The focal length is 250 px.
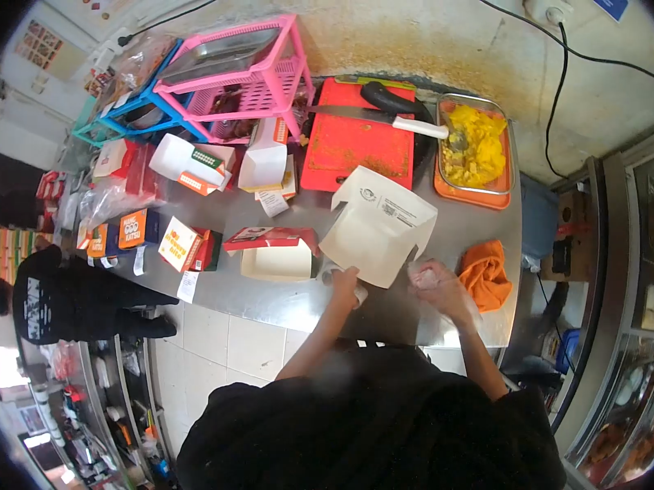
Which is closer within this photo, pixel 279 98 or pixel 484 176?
pixel 279 98

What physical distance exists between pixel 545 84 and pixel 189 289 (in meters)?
1.151

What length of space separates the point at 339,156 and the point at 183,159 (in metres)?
0.438

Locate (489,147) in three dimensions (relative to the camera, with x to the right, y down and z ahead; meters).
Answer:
(0.416, -0.252, 0.512)

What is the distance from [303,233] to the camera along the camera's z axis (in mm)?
545

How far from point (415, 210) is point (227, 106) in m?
0.526

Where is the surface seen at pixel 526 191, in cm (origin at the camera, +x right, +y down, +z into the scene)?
(89.3, -24.0, 84.7)

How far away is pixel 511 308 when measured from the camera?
0.510 metres

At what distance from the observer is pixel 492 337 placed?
522 mm

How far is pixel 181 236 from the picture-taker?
21.88 inches

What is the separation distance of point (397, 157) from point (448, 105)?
0.274m

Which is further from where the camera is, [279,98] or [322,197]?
[322,197]

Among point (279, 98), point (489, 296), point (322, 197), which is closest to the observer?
point (279, 98)

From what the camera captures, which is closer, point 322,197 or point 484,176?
point 484,176

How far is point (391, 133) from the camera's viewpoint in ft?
1.760

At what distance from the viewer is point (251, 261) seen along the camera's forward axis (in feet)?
2.082

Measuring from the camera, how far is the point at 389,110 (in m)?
0.517

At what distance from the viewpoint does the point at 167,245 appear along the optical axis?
0.564m

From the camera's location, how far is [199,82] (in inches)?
14.82

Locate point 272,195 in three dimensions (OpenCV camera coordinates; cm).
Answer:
(-13.4, -12.1, 59.8)

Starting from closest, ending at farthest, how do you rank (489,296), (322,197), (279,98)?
(279,98) → (489,296) → (322,197)

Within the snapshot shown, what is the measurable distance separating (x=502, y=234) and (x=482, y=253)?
4.03 inches

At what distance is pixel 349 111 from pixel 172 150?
1.658 feet
